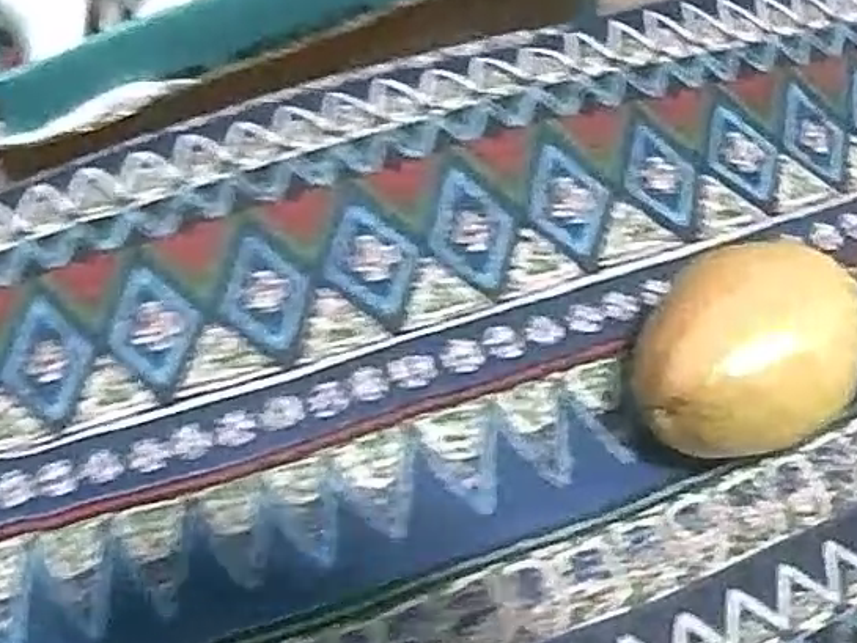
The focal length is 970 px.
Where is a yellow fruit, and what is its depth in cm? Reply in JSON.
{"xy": [747, 356], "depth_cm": 24.6}
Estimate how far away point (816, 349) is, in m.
0.250
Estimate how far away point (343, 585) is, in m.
0.267
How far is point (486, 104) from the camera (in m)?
0.317
